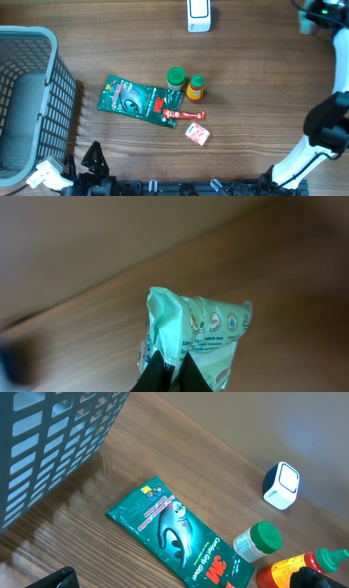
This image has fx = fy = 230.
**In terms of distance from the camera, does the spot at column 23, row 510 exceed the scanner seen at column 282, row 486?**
No.

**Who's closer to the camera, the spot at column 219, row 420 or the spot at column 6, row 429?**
The spot at column 6, row 429.

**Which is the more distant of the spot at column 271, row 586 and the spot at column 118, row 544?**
The spot at column 271, row 586.

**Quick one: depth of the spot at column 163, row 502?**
44.4 centimetres.

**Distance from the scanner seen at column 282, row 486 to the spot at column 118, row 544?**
50.3 centimetres.

